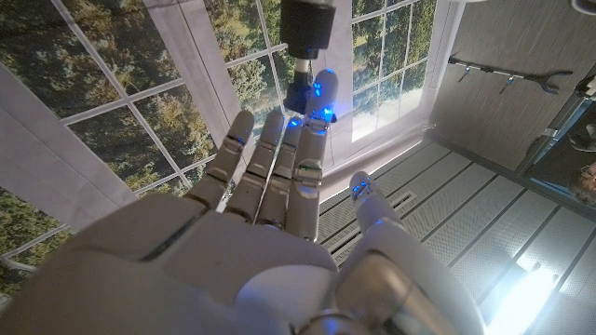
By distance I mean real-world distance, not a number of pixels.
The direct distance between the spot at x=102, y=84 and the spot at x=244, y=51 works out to 11.2 inches.
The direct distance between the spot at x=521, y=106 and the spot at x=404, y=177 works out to 34.8 inches.
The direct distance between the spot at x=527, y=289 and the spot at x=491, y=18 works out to 63.9 inches.
